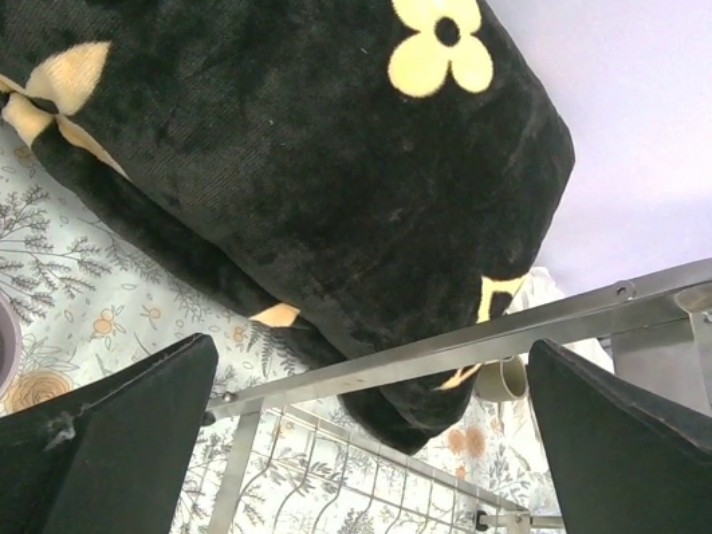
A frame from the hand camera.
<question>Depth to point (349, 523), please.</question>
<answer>0.493 m.</answer>
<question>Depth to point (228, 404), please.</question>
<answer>0.391 m.</answer>
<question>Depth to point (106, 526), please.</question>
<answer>0.093 m.</answer>
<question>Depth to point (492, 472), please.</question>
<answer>0.666 m.</answer>
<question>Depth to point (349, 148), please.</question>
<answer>0.340 m.</answer>
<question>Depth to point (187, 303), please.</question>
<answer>0.455 m.</answer>
